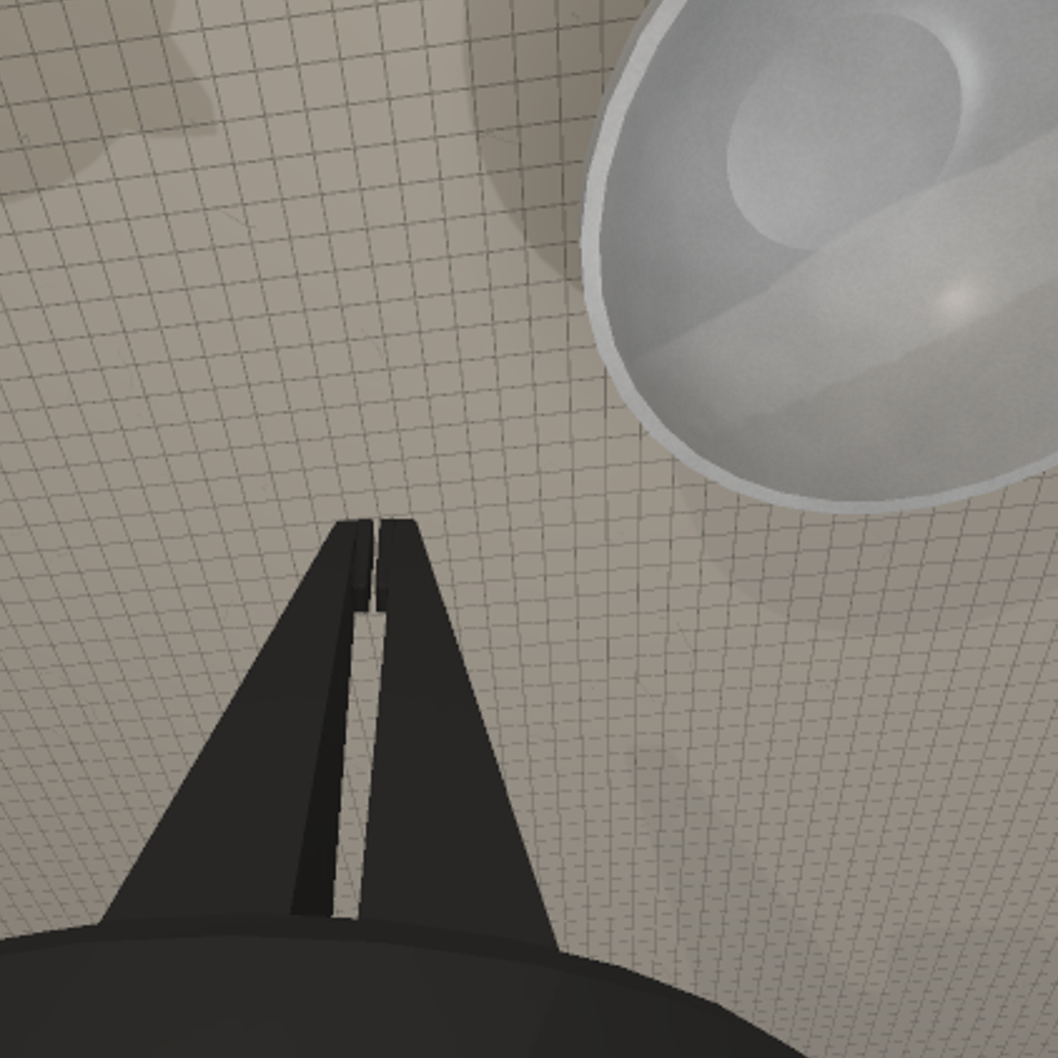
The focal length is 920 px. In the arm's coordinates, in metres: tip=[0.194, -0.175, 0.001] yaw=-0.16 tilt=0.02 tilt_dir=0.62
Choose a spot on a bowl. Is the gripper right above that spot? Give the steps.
Bowl: at (873, 164)
Spot straight below the gripper: (392, 279)
Gap right in the picture ≈ 0.101 m
Gap up in the picture ≈ 0.022 m
Picture right, in the arm's axes = (cos(yaw), sin(yaw)) = (cos(-0.16), sin(-0.16)) = (0.987, -0.159)
Picture up, in the arm's axes = (-sin(yaw), cos(yaw)) = (0.159, 0.987)
Move = gap right × picture right + gap up × picture up = 0.101 × (0.987, -0.159) + 0.022 × (0.159, 0.987) = (0.103, 0.006) m
New position = tip + move = (0.194, -0.175) + (0.103, 0.006) = (0.297, -0.169) m
Length of the move = √(0.103² + 0.006²) = 0.103 m
Lined up (within 0.02 m)? 0.103 ≥ 0.02, so no
